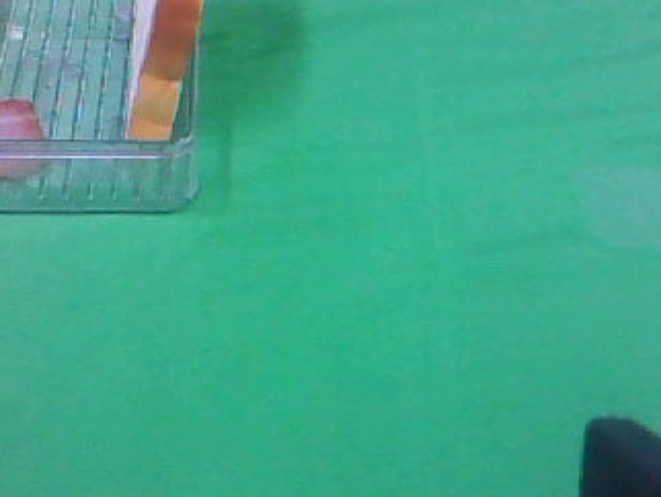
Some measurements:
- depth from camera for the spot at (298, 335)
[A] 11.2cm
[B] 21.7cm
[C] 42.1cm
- C
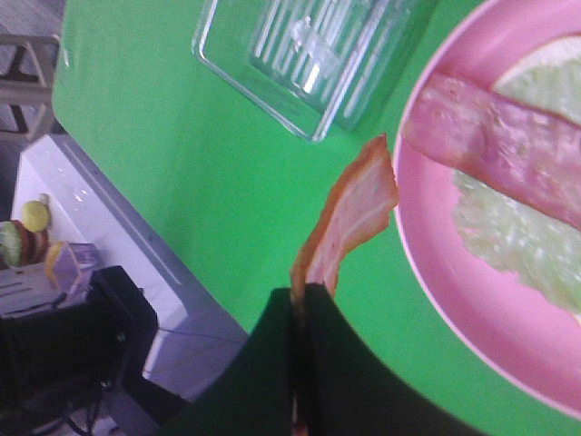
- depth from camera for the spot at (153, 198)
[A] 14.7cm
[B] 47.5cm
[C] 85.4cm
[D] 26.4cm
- B
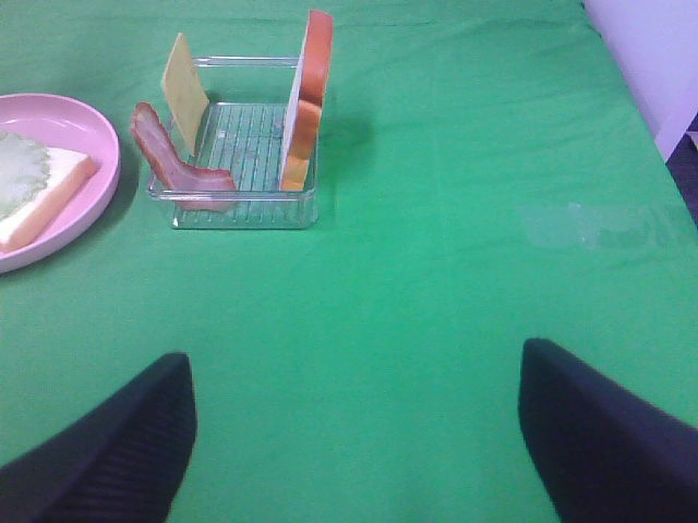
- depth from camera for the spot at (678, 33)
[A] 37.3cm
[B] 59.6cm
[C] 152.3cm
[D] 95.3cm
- B
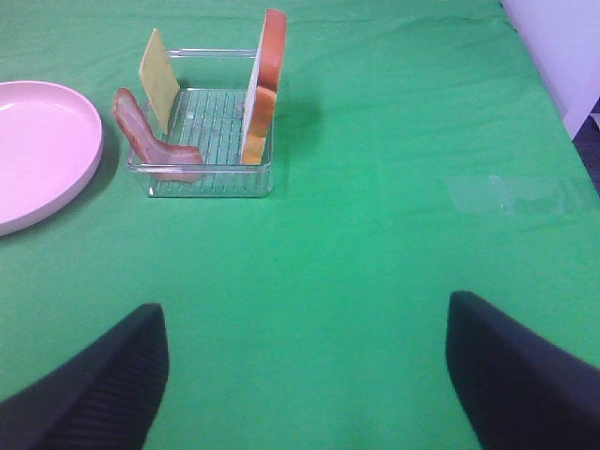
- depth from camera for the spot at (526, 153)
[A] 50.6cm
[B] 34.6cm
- A
